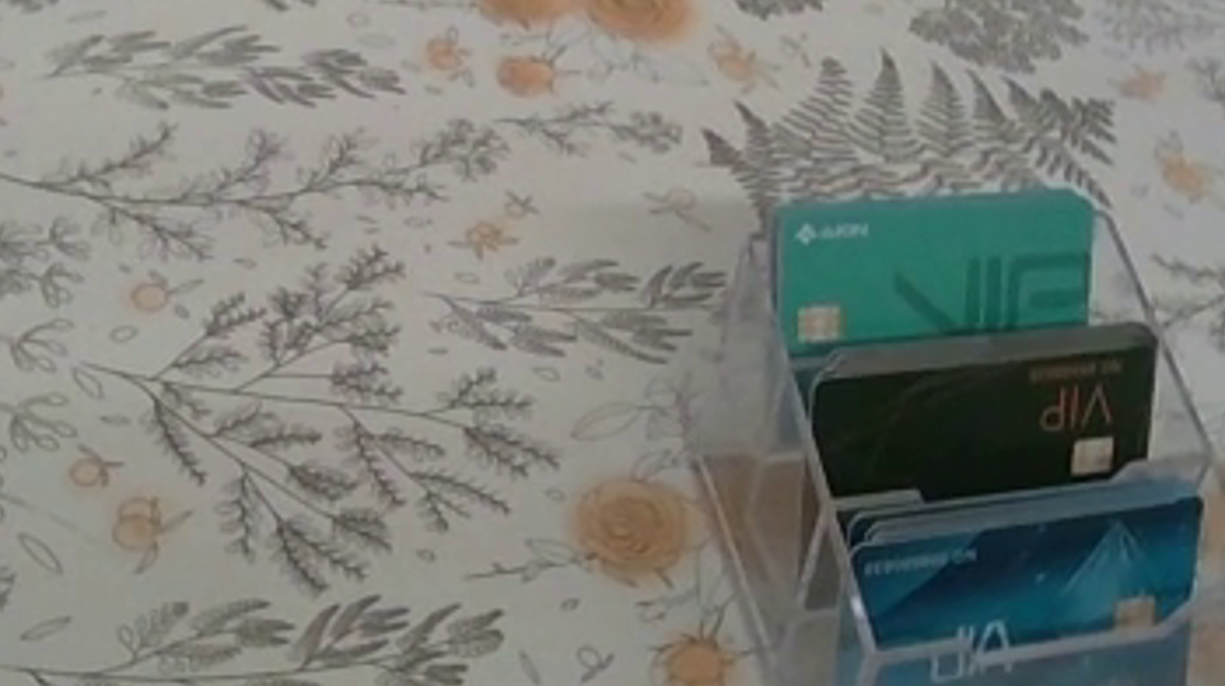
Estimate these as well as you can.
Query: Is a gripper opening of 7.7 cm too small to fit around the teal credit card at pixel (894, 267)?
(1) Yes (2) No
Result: (2)
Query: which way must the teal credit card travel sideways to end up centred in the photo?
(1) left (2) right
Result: (1)
